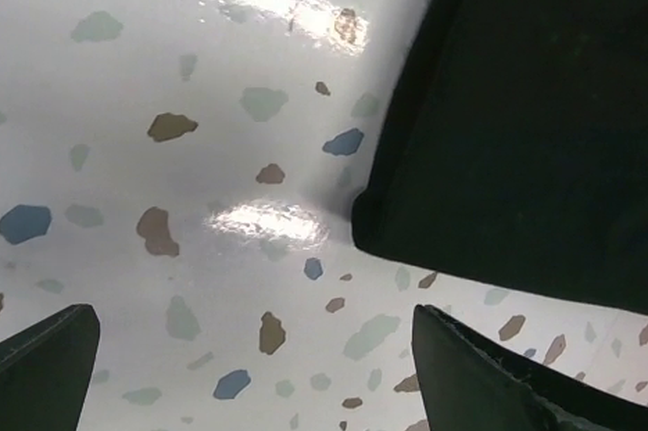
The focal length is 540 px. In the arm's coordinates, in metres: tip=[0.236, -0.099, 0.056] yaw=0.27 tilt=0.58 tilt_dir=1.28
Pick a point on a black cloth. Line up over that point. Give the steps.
Black cloth: pixel (546, 165)
Where the gripper would land: (212, 250)
Offset right in the picture ≈ 0.134 m
Offset up in the picture ≈ 0.023 m
Picture right, in the arm's axes = (cos(yaw), sin(yaw)) = (cos(0.27), sin(0.27)) = (0.964, 0.267)
Picture up, in the arm's axes = (-sin(yaw), cos(yaw)) = (-0.267, 0.964)
Move = offset right * picture right + offset up * picture up = 0.134 * (0.964, 0.267) + 0.023 * (-0.267, 0.964) = (0.123, 0.058) m
New position = tip + move = (0.236, -0.099) + (0.123, 0.058) = (0.359, -0.041) m
Length of the move = sqrt(0.123^2 + 0.058^2) = 0.136 m
Lined up to begin with (within 0.02 m)? 0.136 >= 0.02, so no
